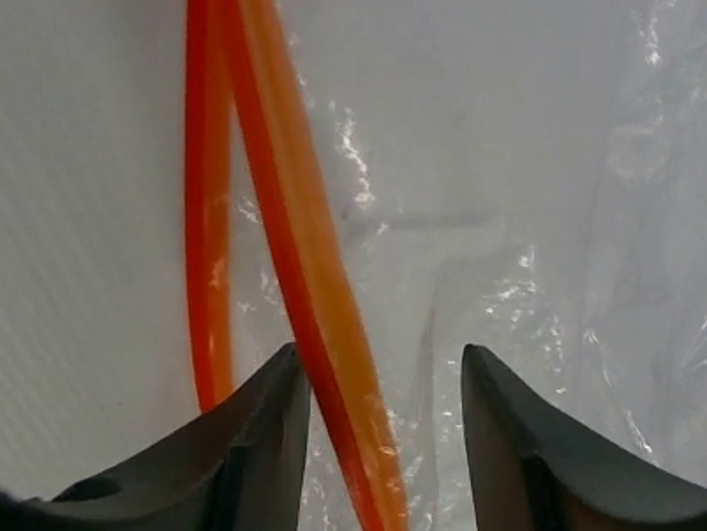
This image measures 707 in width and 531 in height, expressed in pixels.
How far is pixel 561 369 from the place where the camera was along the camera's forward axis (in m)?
0.27

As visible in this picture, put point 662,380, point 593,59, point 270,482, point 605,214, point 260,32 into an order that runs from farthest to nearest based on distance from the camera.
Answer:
1. point 662,380
2. point 605,214
3. point 593,59
4. point 260,32
5. point 270,482

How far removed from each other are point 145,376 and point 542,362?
5.73 inches

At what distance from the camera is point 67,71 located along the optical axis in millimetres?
150

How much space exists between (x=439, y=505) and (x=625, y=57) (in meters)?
0.17

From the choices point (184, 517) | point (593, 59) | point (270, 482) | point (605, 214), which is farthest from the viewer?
point (605, 214)

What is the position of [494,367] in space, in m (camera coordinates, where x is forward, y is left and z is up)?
(0.126, -0.026, -0.019)

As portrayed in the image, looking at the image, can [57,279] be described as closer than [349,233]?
Yes

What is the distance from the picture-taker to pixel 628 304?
270 mm

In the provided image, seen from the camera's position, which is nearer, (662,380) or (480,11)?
(480,11)

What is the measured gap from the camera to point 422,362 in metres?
0.23

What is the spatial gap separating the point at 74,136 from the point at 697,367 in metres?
0.28

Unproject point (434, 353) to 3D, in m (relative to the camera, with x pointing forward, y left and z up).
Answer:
(0.230, -0.027, -0.030)

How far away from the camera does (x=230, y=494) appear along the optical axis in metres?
0.08

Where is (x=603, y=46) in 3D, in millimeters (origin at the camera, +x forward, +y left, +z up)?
(216, -80, 70)

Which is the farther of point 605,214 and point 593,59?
point 605,214

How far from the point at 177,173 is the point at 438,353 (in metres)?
0.11

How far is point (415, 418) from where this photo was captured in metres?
0.24

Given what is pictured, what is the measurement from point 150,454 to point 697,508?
2.54 inches

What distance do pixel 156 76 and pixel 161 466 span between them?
0.10 metres

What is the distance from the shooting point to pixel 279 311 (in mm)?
195

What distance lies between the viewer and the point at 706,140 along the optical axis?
0.26m

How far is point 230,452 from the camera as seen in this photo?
3.49 inches
